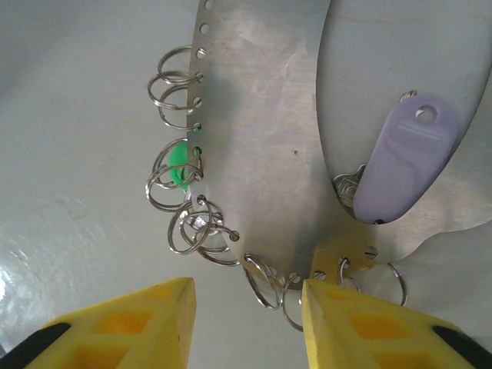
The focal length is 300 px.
- Does steering the gripper right carry it away from the green tag? Reply YES or NO.
- YES.
- Which direction, right or left, gets the green tag over to the purple-headed key?
- Right.
- i'm wondering: would 5 cm forward take the fingertips past the purple-headed key? Reply YES or NO.
- YES.
